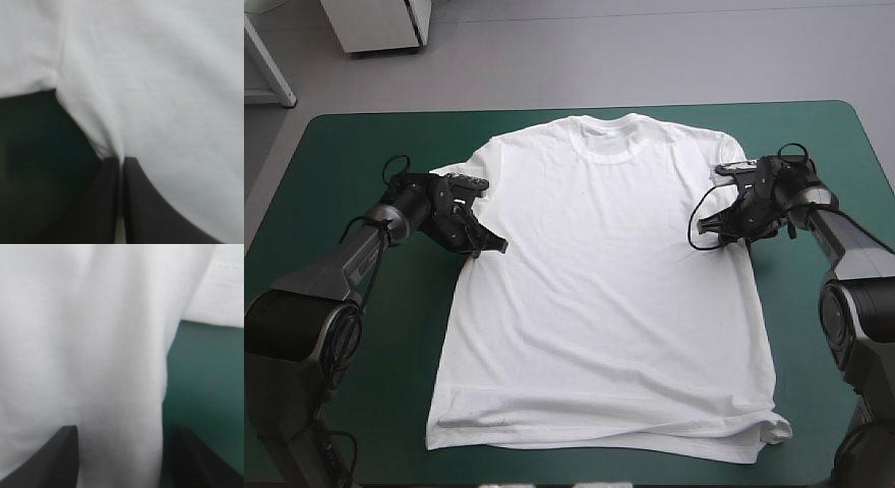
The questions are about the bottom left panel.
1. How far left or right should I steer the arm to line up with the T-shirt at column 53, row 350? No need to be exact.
3 cm left to line up with the T-shirt at column 53, row 350.
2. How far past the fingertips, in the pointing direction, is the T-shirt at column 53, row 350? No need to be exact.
1 cm in the pointing direction.
